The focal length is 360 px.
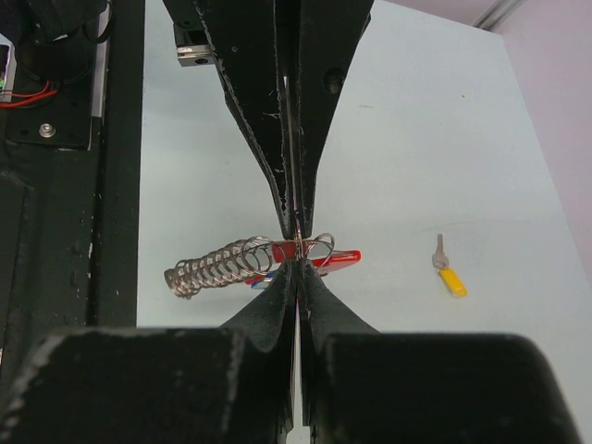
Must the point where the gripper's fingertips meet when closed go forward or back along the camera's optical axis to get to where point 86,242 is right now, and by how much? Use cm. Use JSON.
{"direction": "forward", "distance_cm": 20.2}

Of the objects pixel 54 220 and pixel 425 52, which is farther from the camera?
pixel 425 52

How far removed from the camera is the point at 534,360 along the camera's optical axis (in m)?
0.033

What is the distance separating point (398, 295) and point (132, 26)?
0.480 m

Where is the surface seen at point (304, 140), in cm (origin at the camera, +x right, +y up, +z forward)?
(0.2, 3.2, 13.7)

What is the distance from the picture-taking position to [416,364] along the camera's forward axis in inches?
1.27

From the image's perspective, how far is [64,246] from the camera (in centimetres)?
34.4

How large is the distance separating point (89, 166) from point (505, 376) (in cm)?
42.4

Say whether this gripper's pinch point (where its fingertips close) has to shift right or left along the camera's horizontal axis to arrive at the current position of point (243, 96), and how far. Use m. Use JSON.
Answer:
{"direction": "left", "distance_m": 0.018}

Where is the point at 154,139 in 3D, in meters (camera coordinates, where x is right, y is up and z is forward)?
(-0.167, 0.097, 0.413)

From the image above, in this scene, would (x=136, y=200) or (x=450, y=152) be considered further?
(x=450, y=152)

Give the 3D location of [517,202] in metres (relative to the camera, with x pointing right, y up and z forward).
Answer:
(0.365, 0.037, 0.603)

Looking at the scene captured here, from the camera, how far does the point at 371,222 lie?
0.484 metres

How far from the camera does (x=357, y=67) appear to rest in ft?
1.861

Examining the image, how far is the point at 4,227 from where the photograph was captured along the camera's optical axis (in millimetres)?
330

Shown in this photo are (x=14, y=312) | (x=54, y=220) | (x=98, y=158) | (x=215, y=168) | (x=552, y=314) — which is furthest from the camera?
(x=552, y=314)

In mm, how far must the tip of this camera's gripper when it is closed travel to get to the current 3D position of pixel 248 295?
259

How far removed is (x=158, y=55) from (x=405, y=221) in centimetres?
39.0

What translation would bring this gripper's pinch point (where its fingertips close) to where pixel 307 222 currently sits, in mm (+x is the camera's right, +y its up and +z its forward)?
(5, 18, 16)

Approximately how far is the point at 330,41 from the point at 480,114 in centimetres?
63.3

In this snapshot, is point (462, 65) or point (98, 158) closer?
point (98, 158)

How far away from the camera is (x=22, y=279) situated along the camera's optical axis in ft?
1.060

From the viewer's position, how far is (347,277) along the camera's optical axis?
44.5cm

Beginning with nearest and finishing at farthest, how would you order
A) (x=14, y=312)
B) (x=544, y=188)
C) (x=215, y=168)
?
(x=14, y=312) → (x=215, y=168) → (x=544, y=188)

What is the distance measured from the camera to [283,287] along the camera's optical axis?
0.108m

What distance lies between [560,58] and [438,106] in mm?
261

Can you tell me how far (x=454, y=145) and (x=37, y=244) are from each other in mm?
582
